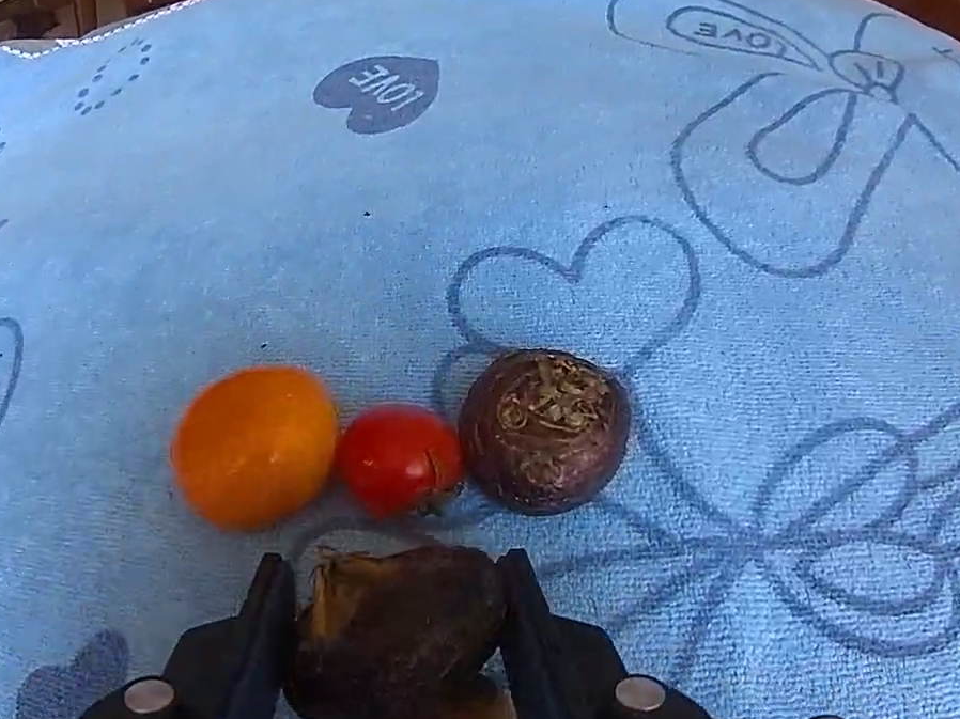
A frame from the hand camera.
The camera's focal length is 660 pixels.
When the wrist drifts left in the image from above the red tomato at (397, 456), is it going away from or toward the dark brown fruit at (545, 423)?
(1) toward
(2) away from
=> 2
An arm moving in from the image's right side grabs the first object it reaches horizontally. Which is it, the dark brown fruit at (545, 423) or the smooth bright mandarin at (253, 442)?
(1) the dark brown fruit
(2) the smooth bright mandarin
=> 1
